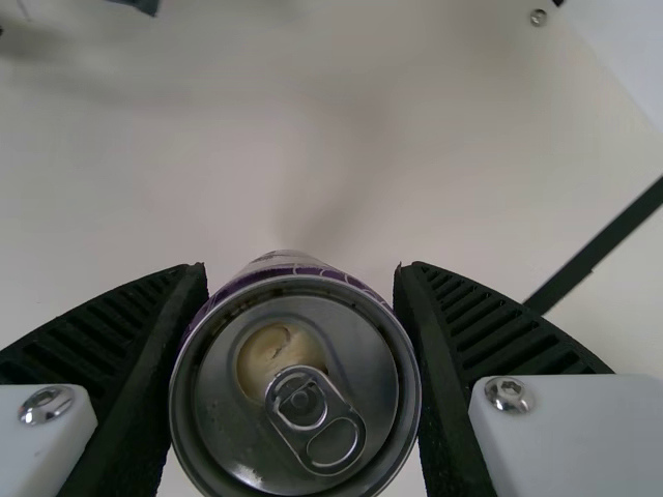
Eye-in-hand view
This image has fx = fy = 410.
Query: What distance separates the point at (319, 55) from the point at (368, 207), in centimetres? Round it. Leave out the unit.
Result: 12
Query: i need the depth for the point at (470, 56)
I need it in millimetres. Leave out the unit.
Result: 310
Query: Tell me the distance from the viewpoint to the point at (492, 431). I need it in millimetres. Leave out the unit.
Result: 59
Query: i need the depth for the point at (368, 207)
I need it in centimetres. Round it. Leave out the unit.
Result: 30
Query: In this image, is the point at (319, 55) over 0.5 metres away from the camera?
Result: Nope
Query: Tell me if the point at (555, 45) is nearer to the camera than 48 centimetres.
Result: Yep
